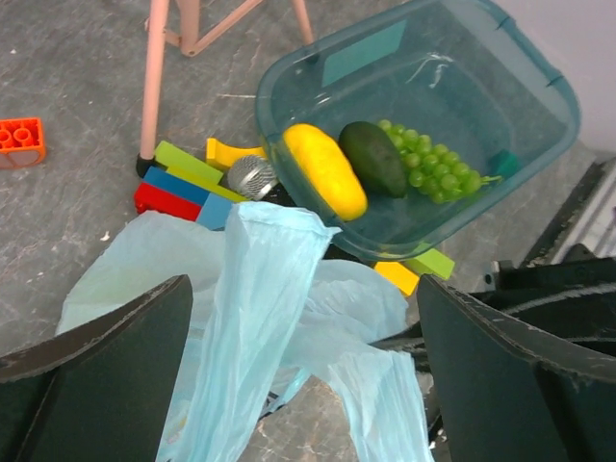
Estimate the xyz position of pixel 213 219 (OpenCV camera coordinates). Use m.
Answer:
(-0.094, -0.011, 0.415)

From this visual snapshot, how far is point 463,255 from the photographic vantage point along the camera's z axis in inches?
20.30

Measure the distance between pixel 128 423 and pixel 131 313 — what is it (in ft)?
0.08

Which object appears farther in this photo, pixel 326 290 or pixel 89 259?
pixel 89 259

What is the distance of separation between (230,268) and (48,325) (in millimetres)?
287

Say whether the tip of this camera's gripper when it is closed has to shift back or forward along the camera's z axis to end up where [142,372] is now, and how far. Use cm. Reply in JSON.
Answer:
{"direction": "back", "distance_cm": 4.5}

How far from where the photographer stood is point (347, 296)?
0.24 m

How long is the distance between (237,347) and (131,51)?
43.4cm

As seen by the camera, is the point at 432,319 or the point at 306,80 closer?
the point at 432,319

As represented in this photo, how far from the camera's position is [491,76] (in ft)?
1.83

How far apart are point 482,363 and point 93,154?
0.45 metres

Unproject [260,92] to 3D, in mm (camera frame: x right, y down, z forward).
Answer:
(-48, -139, 419)

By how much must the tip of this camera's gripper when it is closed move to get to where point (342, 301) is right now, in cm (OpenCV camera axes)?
(2.1, 2.1, 8.9)

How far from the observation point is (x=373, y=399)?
0.19m

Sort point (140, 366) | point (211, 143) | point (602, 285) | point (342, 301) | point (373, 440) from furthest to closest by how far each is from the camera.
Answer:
point (211, 143) → point (342, 301) → point (373, 440) → point (602, 285) → point (140, 366)

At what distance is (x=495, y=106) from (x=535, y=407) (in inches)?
22.78

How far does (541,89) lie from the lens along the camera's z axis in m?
0.51

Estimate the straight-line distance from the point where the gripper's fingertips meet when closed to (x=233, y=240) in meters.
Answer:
0.05

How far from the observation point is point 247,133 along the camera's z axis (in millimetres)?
490

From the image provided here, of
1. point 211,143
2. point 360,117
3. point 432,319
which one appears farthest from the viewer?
point 360,117

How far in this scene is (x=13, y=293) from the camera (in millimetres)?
377

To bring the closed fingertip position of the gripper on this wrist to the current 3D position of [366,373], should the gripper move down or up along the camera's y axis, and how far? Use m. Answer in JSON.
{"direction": "down", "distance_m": 0.047}

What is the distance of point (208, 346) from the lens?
19.0 centimetres

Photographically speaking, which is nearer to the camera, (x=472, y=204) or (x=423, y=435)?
(x=423, y=435)

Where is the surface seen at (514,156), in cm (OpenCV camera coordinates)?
(27.6, -10.0, 55.5)

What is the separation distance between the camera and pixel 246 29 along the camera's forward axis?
537 mm
